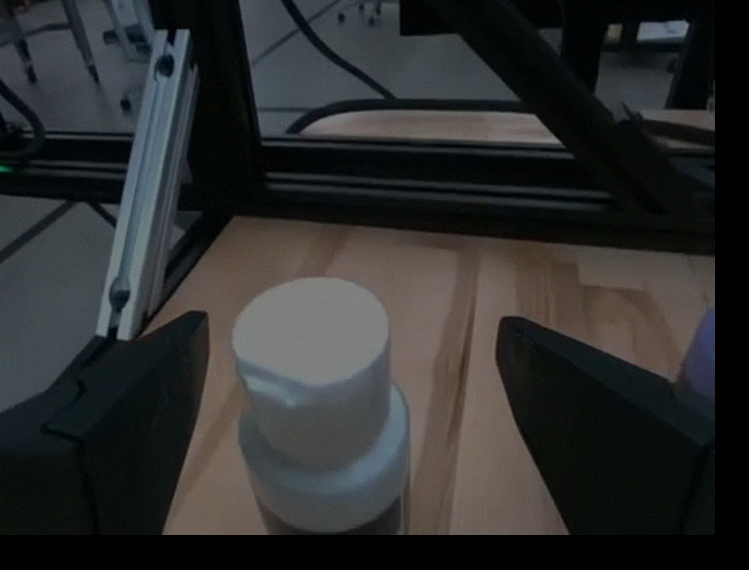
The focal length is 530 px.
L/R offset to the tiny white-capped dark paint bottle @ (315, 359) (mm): left 9
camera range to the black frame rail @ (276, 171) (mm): 342
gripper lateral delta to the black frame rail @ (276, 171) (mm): left 31
